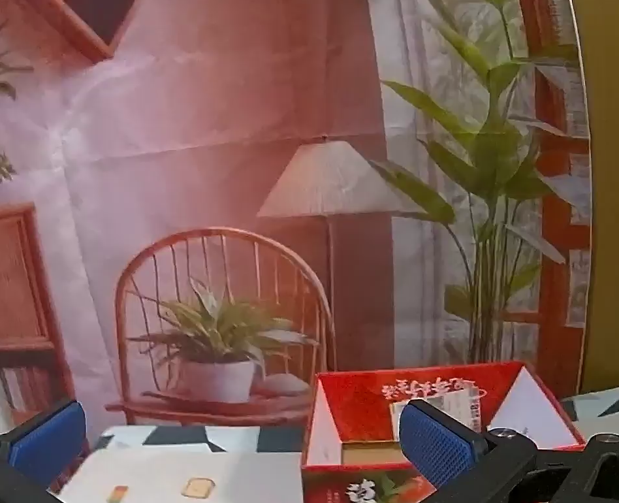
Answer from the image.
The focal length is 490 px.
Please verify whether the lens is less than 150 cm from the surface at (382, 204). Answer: yes
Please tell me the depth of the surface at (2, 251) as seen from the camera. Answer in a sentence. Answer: The camera is 67.0 cm from the surface at (2, 251).
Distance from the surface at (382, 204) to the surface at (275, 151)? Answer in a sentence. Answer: That's roughly 15.8 cm.
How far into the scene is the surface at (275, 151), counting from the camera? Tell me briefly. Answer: Maybe 63.7 cm.
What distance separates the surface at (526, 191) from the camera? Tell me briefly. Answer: Roughly 64.3 cm from the viewpoint.
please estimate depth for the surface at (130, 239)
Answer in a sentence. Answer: Its depth is about 66.1 cm.
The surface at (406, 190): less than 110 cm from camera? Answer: yes
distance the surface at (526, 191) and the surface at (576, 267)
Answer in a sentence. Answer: That's roughly 14.5 cm.
